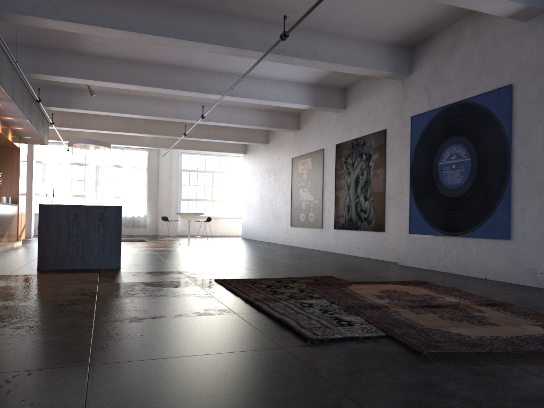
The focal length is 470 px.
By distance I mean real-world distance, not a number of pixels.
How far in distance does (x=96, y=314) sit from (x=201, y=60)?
6.89m

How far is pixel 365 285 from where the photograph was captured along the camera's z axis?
5.62 metres

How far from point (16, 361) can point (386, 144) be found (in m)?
8.18

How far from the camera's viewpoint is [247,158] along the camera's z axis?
1917 cm

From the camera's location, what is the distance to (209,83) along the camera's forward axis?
33.2 ft

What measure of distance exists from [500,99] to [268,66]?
4.86 m

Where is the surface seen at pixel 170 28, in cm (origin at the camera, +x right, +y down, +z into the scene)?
(-181, -275, 699)

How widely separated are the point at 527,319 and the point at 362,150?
7.11 m

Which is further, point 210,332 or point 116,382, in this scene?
point 210,332

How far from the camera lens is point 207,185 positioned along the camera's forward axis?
21832mm

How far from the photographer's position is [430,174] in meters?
7.96

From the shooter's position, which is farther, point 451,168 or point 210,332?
point 451,168

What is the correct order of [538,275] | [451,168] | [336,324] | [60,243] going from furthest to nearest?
[451,168], [60,243], [538,275], [336,324]

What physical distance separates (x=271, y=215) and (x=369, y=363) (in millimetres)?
13635

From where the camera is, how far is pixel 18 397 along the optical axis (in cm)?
206

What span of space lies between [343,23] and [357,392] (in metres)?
6.64

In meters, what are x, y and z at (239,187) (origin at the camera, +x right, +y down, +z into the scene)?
(-2.51, -1.28, 22.37)

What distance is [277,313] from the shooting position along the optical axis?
12.6ft

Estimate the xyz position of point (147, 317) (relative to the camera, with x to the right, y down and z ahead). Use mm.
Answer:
(-1140, 821, 3726)

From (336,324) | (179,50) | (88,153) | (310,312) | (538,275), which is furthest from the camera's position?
(88,153)

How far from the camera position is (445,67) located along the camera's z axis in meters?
7.67

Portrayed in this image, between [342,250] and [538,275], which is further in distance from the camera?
[342,250]

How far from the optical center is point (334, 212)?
11724mm
